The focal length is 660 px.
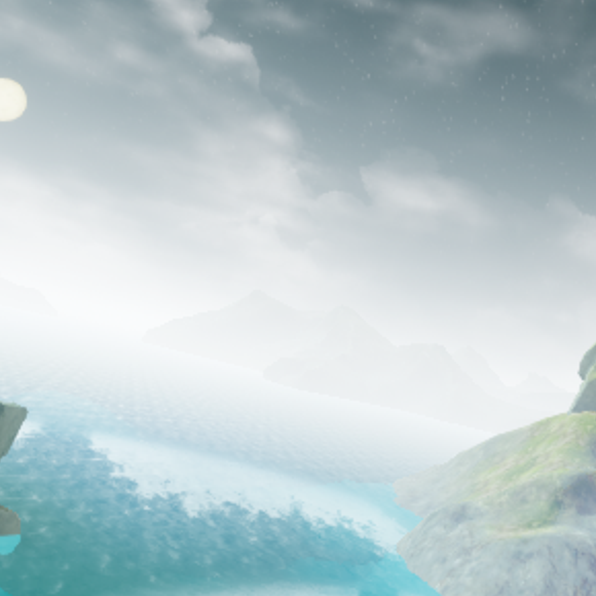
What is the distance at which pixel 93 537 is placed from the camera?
63.9m

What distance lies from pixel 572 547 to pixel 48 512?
162 feet

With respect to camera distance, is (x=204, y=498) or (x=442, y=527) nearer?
(x=442, y=527)

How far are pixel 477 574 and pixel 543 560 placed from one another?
3.96m

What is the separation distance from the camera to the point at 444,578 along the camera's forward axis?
139 ft

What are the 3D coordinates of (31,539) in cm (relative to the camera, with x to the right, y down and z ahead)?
(-2115, 1896, 6119)

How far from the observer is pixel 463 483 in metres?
66.7

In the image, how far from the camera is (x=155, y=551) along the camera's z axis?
63800 millimetres

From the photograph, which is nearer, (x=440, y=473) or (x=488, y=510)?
(x=488, y=510)

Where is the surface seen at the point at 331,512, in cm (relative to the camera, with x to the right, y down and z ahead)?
(424, 2125, 7230)

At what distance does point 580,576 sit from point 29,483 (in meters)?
63.2

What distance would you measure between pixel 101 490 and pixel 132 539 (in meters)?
15.9

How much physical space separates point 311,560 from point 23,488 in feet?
129

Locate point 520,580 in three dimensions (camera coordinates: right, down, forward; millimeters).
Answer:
(13166, 15780, 39703)

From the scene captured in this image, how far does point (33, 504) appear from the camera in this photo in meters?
77.4

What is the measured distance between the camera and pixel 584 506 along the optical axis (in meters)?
46.1

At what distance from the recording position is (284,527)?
7034 centimetres

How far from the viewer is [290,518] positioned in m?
72.6

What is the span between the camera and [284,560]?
193ft

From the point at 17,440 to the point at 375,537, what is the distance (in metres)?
47.9
